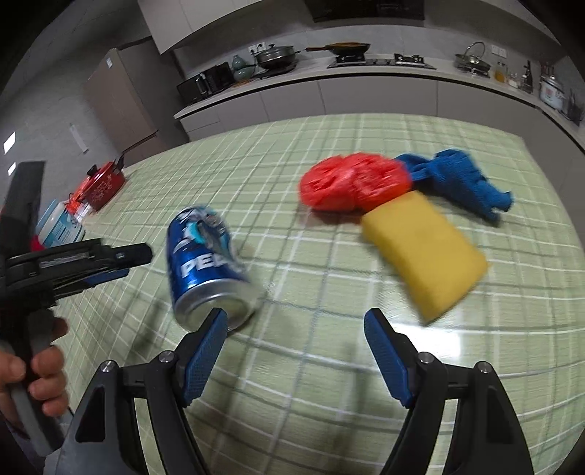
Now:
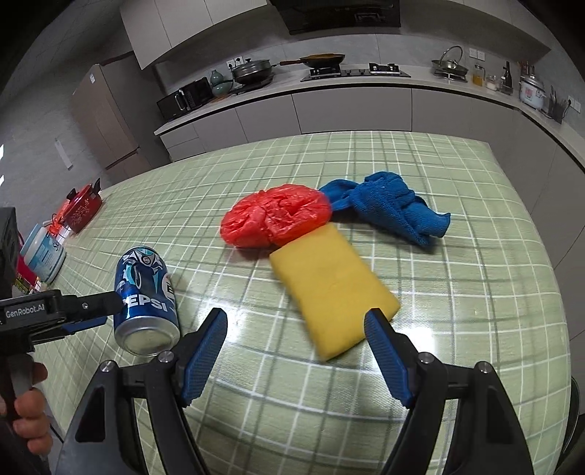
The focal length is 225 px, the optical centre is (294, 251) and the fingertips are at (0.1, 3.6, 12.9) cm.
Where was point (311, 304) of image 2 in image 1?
[418, 265]
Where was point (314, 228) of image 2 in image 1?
[400, 194]
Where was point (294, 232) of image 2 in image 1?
[384, 196]
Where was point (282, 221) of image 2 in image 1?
[373, 183]
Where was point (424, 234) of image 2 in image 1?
[494, 207]
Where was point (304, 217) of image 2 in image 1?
[393, 181]
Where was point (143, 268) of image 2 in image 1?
[208, 228]
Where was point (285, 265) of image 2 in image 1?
[383, 226]
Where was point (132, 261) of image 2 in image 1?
[195, 219]
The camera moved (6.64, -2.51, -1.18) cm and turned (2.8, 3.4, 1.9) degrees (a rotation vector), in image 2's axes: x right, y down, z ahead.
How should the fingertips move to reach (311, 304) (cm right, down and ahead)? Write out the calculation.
Same point in image 1: (418, 265)
Lens distortion: too large to triangulate
Depth: about 15.6 cm
Right of the camera = (x - centre x) * depth / focal length = (311 - 294) * 15.6 / 225 = 1.2 cm
Down from the camera = (y - centre y) * depth / focal length = (304 - 251) * 15.6 / 225 = 3.7 cm
Offset = (right, down, depth) - fingertips = (1.2, 3.7, 15.6) - (0.1, 3.6, 12.9) = (1.1, 0.1, 2.7) cm
Between the fingers? no
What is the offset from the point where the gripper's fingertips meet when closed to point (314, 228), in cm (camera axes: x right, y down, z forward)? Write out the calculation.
Same point in image 1: (400, 194)
Lens distortion: too large to triangulate
Depth: about 20.1 cm
Right of the camera = (x - centre x) * depth / focal length = (314 - 294) * 20.1 / 225 = 1.8 cm
Down from the camera = (y - centre y) * depth / focal length = (228 - 251) * 20.1 / 225 = -2.1 cm
Offset = (right, down, depth) - fingertips = (1.8, -2.1, 20.1) - (0.1, 3.6, 12.9) = (1.7, -5.7, 7.2) cm
Between the fingers? no
